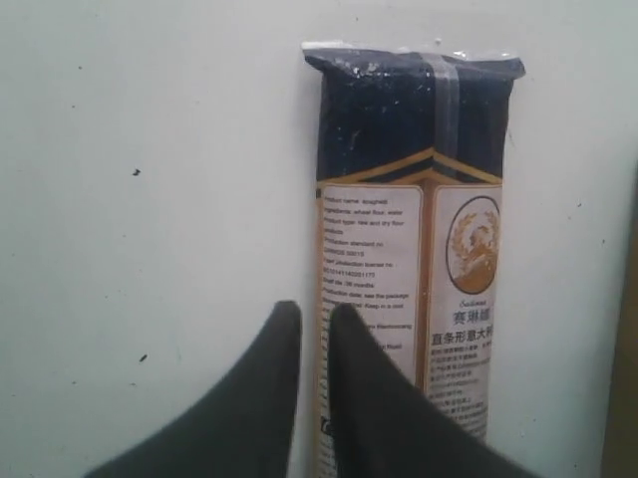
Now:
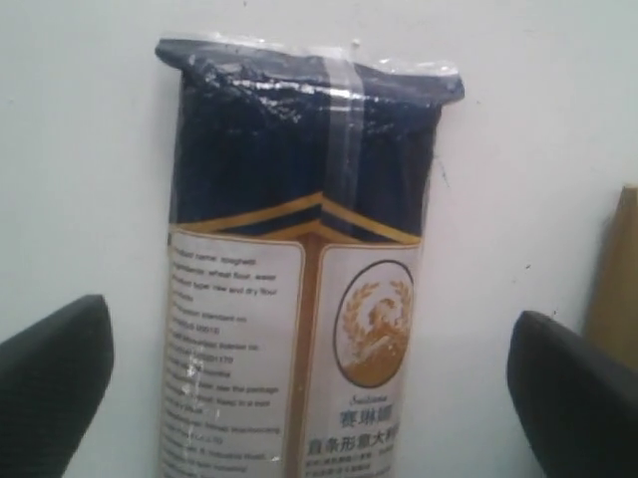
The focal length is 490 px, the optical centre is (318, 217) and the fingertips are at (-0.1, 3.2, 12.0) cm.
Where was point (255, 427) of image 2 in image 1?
[394, 324]
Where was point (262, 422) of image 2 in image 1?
[399, 320]
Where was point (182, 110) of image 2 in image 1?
[327, 97]
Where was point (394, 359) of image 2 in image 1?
[489, 273]
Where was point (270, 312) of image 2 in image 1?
[400, 238]
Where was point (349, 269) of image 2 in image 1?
[455, 203]
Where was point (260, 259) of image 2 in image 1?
[391, 199]
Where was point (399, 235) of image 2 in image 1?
[489, 177]
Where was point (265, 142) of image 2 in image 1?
[391, 114]
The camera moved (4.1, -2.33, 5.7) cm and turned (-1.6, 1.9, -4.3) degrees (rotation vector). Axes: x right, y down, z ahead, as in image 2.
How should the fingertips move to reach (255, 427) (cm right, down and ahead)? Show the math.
Match in image 1: (394, 324)
Lens distortion: small
With the camera's turn undone = (394, 324) rotated by (1.6, -1.9, 4.3) degrees = (369, 314)
Shift in x = 369 - 255 = 114 px
Pixels from centre = 369 - 318 = 51 px
Depth = (focal length * move right - pixels from centre * move ahead) / shift = (490 * 4.1 - 51 * 5.7) / 114 = (2009 - 290.7) / 114 = 1718.3 / 114 = 15.1 cm
Right of the camera = (x - centre x) * depth / focal length = (255 - 318) * 15.1 / 490 = -1.9 cm
Down from the camera = (y - centre y) * depth / focal length = (427 - 217) * 15.1 / 490 = 6.5 cm
Offset = (right, down, depth) - fingertips = (-1.9, 6.5, 15.1) - (-0.1, 3.2, 12.0) = (-1.8, 3.3, 3.1) cm
Would closing now pinch that exact spot? no
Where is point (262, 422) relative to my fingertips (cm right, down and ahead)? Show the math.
Match in image 1: (399, 320)
Lens distortion: small
With the camera's turn undone = (399, 320) rotated by (1.6, -1.9, 4.3) degrees = (375, 310)
Shift in x = 375 - 262 = 113 px
Pixels from centre = 375 - 318 = 57 px
Depth = (focal length * move right - pixels from centre * move ahead) / shift = (490 * 4.1 - 57 * 5.7) / 113 = (2009 - 324.9) / 113 = 1684.1 / 113 = 14.9 cm
Right of the camera = (x - centre x) * depth / focal length = (262 - 318) * 14.9 / 490 = -1.7 cm
Down from the camera = (y - centre y) * depth / focal length = (422 - 217) * 14.9 / 490 = 6.2 cm
Offset = (right, down, depth) - fingertips = (-1.7, 6.2, 14.9) - (-0.1, 3.2, 12.0) = (-1.6, 3.0, 2.9) cm
Would closing now pinch that exact spot? no
